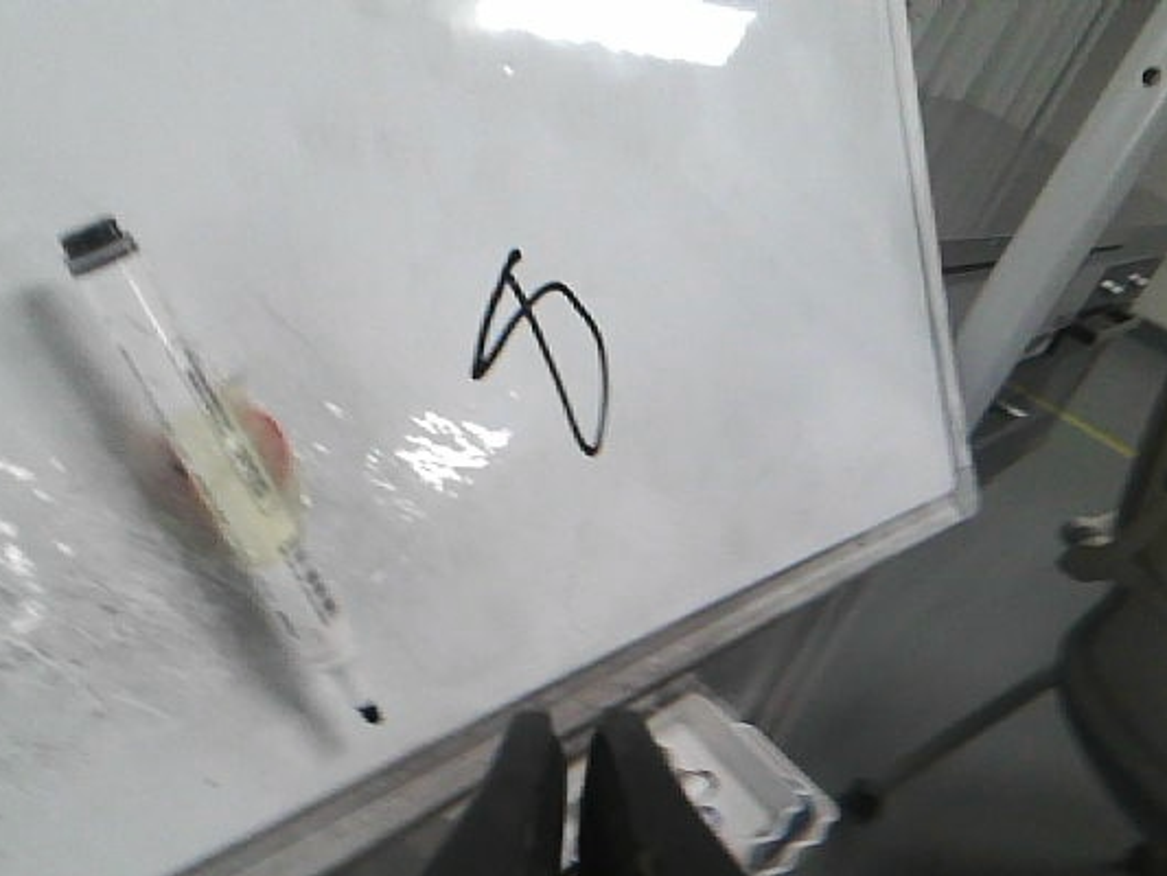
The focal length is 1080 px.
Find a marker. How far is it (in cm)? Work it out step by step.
Position in the image: (202, 428)
Opposite edges: (87, 227), (373, 722)
Size in the image = sqrt((373 - 87)^2 + (722 - 227)^2) = 572 px
Physical size: about 14.0 cm
Depth = focal length * physical size / size in the image = 1080 * 14.0 / 572 = 26.4 cm
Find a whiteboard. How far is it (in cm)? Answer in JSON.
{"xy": [325, 169], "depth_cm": 30.9}
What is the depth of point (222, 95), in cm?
28.5
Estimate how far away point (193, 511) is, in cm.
27.4
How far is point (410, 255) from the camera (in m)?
0.33
